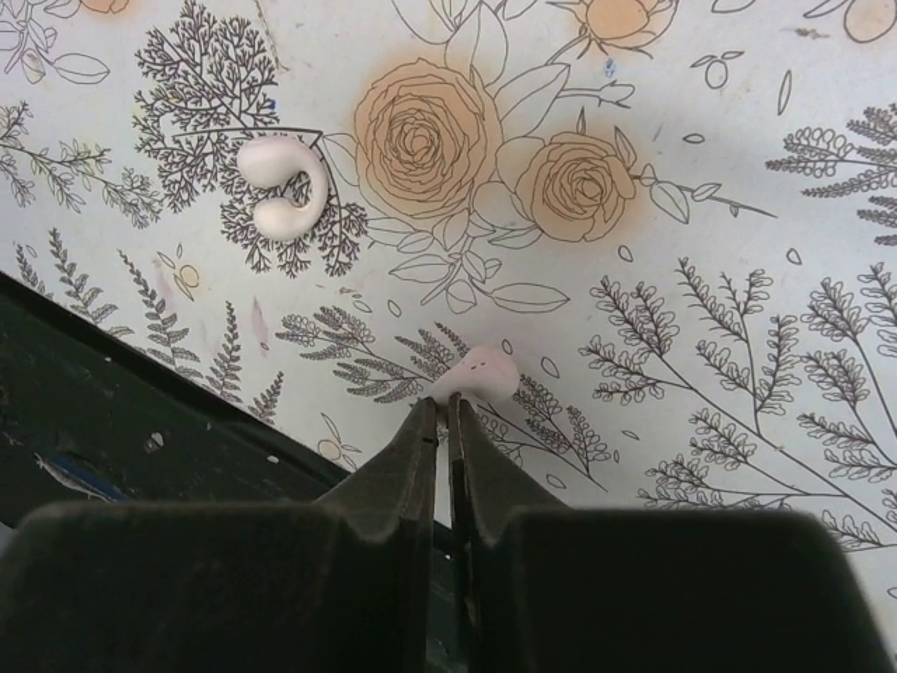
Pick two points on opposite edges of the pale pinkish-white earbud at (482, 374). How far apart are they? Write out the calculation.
Physical size: about 2.3 cm
Endpoints: (441, 376), (517, 374)
Apparent size = sqrt((517 - 441)^2 + (376 - 374)^2) = 76 px
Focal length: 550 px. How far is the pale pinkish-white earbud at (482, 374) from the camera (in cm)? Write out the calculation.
Depth = focal length * physical size / apparent size = 550 * 2.3 / 76 = 16.6 cm
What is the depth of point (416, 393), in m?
0.169
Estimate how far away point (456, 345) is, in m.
0.159
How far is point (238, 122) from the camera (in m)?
0.156
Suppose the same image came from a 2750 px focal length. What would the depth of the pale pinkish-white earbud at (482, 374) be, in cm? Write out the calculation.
Depth = focal length * physical size / apparent size = 2750 * 2.3 / 76 = 83.2 cm
